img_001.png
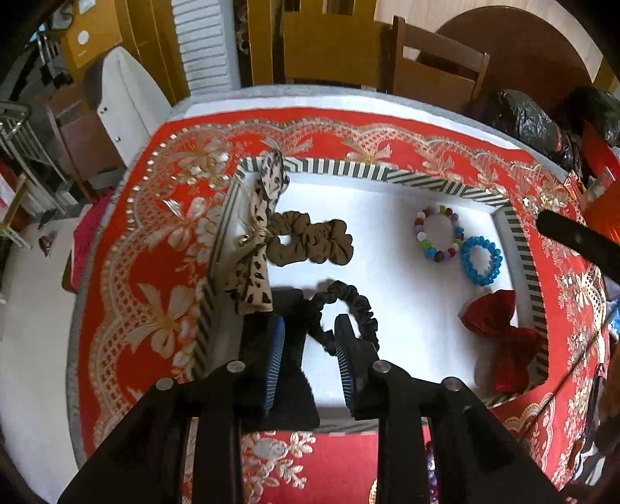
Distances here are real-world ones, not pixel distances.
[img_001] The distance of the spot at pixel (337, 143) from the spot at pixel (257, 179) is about 13.2 cm.
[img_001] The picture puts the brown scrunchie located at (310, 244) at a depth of 20.0 cm.
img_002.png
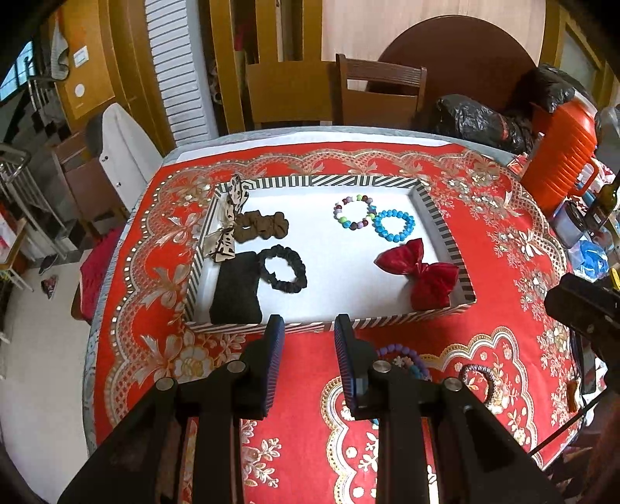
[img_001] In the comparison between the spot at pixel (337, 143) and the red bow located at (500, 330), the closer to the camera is the red bow located at (500, 330).
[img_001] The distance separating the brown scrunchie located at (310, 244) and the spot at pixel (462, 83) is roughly 89.4 cm.
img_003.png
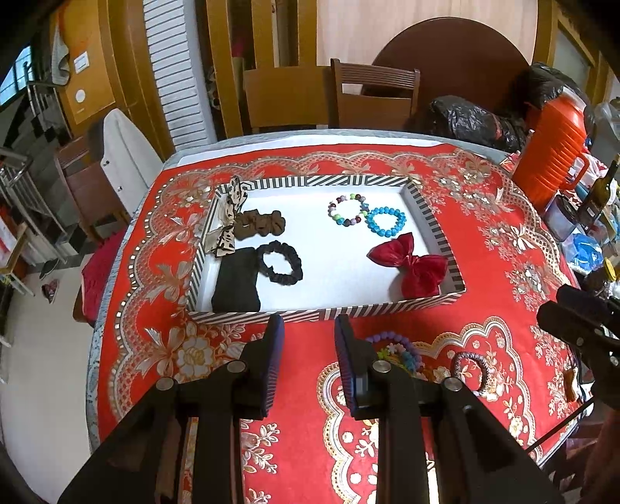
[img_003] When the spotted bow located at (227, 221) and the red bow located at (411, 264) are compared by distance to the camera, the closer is the red bow.
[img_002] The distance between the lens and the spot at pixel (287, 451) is 17.6 cm.
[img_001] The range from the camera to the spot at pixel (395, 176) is 22.6 cm.
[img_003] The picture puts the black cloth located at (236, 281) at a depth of 25.5 cm.
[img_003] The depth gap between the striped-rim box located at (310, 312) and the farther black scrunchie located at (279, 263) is 7.2 cm.
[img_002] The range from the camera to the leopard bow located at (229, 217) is 32.0 cm.
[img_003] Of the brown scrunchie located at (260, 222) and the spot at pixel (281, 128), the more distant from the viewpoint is the spot at pixel (281, 128).
